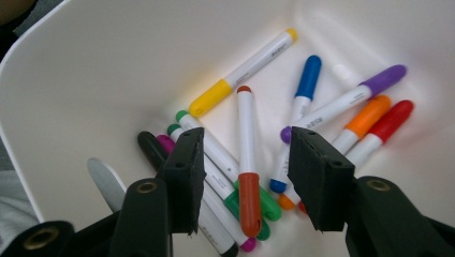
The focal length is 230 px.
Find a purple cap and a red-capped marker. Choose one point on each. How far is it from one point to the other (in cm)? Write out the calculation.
Purple cap: at (378, 82), depth ≈ 21.1 cm
Red-capped marker: at (381, 131), depth ≈ 20.7 cm
Offset in the image plane ≈ 4.4 cm
Depth offset = 21.1 − 20.7 = 0.4 cm
Distance = √(offset in the image plane² + depth offset²) = √(4.4² + 0.4²) = 4.4 cm
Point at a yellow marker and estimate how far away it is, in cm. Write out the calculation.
Pixel: (217, 93)
Opposite edges: (191, 113), (295, 31)
Apparent size = √((295 − 191)² + (113 − 31)²) = 132 px
True size ≈ 13.6 cm
Depth = focal length × true size / apparent size = 230 × 13.6 / 132 = 23.7 cm
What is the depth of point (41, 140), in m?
0.112
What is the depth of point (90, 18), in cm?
12.7
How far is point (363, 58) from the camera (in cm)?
22.7
